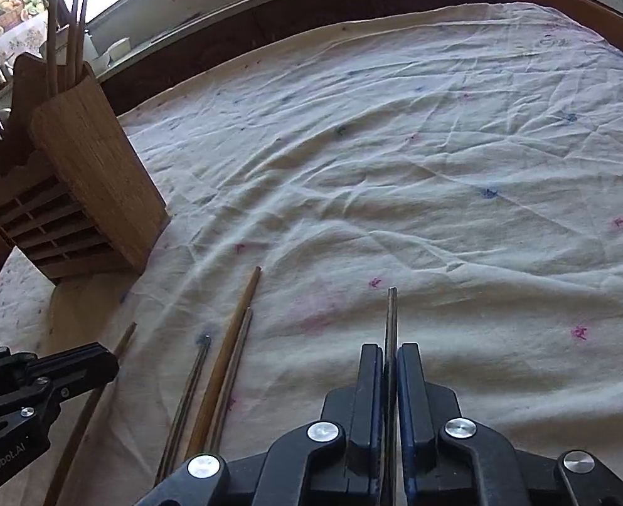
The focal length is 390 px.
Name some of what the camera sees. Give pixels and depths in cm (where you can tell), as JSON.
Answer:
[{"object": "metal chopstick", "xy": [391, 315]}, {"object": "white flowered cloth", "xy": [502, 200], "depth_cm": 18.3}]

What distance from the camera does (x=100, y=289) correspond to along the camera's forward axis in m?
0.270

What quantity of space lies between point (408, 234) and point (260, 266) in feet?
0.277

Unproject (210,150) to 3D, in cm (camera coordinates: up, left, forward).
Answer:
(9.6, 9.9, 35.5)

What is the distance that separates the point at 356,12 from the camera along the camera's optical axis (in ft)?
3.312

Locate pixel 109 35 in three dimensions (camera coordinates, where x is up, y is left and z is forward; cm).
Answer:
(113.9, 115.0, 163.6)

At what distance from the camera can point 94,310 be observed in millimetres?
257

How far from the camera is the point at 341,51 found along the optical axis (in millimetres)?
413

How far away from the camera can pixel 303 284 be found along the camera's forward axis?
0.197m

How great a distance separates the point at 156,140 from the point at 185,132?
0.184ft

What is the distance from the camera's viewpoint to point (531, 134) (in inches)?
8.30

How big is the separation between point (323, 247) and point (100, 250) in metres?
0.170

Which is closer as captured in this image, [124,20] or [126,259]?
[126,259]

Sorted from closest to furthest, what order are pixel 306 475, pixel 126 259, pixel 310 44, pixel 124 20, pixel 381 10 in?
pixel 306 475, pixel 126 259, pixel 310 44, pixel 381 10, pixel 124 20

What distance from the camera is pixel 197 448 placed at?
0.508ft

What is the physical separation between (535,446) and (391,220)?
0.443 feet

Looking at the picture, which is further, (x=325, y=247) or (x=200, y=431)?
(x=325, y=247)

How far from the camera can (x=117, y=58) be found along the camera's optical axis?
1431 millimetres
